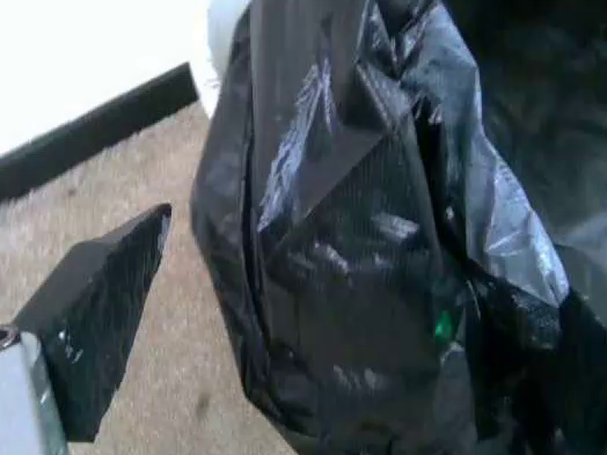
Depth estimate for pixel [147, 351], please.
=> Relative to the camera, pixel [147, 351] sits at a depth of 385 mm.
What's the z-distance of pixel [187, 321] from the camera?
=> The estimated depth of pixel [187, 321] from the camera is 405 mm.
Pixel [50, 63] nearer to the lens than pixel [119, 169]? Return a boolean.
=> True
